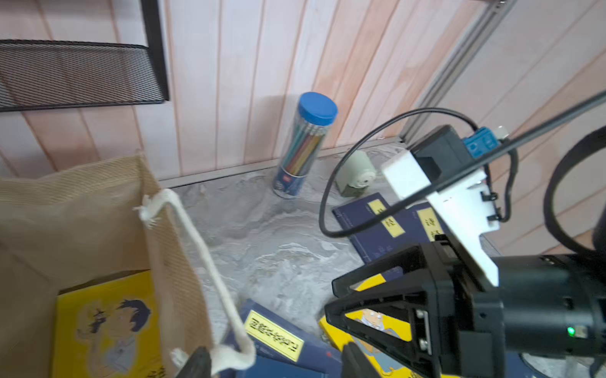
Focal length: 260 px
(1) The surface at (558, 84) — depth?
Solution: 60.3cm.
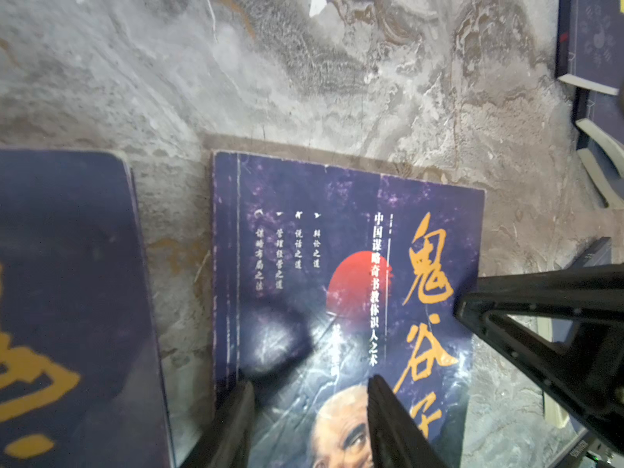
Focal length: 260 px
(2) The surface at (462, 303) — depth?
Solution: 15.1cm.
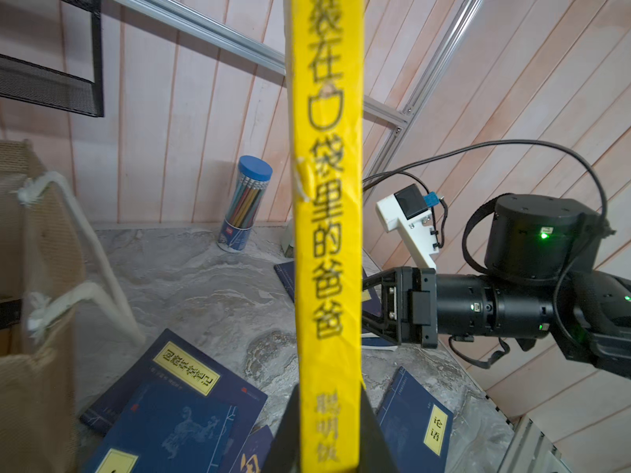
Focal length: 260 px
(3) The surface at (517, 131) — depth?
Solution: 61.7cm.
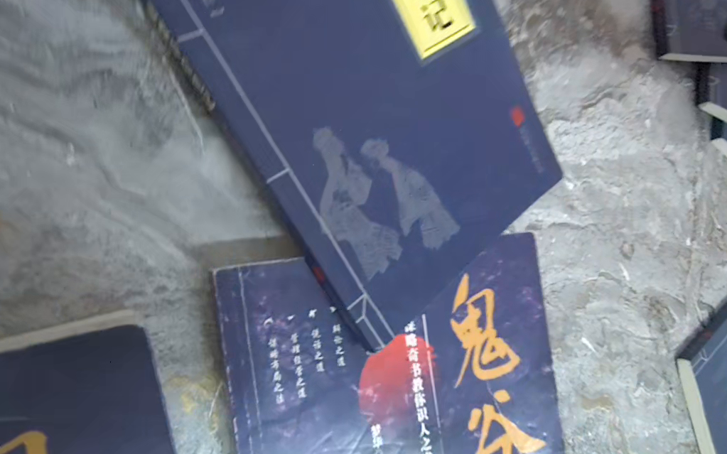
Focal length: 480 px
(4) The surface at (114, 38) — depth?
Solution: 16.5cm.
